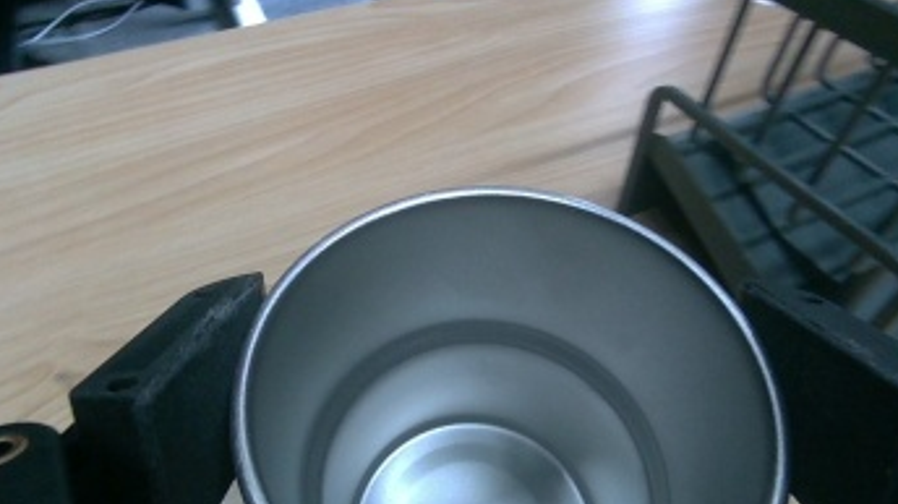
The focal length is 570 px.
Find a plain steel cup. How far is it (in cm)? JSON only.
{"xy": [507, 421], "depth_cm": 12.0}
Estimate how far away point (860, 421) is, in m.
0.071
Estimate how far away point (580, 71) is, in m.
0.291
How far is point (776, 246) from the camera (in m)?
0.176
